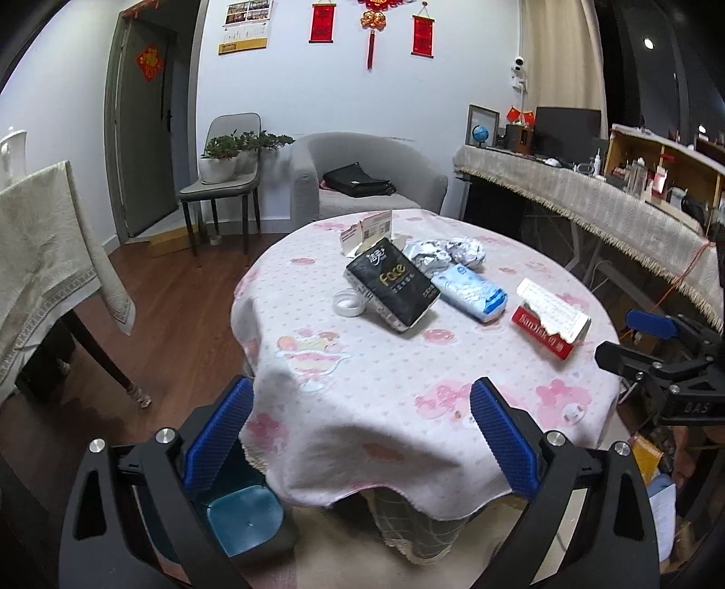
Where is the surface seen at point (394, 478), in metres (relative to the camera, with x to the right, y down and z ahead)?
(0.026, 0.135, 0.179)

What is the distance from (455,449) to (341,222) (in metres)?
0.396

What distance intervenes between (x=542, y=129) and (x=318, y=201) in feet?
4.994

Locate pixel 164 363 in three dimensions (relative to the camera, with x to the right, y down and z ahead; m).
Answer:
(-0.693, 0.223, 0.789)

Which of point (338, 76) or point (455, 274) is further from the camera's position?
point (338, 76)

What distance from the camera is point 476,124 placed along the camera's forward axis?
1.470 m

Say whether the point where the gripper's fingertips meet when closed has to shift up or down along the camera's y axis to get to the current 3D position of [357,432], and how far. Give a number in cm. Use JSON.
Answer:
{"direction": "down", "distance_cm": 5.0}

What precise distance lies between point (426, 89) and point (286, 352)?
184.2 centimetres

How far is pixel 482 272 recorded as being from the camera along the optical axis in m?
0.346

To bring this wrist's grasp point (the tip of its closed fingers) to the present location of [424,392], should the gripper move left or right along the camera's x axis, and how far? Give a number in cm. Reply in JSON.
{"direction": "right", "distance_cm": 4.5}

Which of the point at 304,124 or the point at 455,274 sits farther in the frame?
the point at 304,124

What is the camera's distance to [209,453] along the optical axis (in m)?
0.066

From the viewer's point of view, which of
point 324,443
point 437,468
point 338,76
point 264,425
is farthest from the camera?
point 338,76

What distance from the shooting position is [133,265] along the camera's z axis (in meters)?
1.348

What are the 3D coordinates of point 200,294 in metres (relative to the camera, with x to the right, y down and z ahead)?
(-0.742, -0.027, 1.143)

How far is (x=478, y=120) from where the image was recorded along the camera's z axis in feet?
4.767

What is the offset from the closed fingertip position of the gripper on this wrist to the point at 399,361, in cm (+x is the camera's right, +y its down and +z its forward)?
(3.0, 1.2, 7.6)

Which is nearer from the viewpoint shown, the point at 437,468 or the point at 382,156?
the point at 437,468

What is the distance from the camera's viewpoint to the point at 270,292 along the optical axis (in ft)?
0.894

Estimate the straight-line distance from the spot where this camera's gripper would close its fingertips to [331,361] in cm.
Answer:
7.6

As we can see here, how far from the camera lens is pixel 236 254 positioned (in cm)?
148.3

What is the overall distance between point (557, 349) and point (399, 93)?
68.63 inches

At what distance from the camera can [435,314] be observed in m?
0.262

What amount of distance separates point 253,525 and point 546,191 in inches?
57.70

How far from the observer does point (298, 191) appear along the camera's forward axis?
1.040 m

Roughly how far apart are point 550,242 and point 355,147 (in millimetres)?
1287

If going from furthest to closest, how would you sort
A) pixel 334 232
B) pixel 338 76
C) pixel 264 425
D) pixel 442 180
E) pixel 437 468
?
1. pixel 338 76
2. pixel 442 180
3. pixel 334 232
4. pixel 264 425
5. pixel 437 468
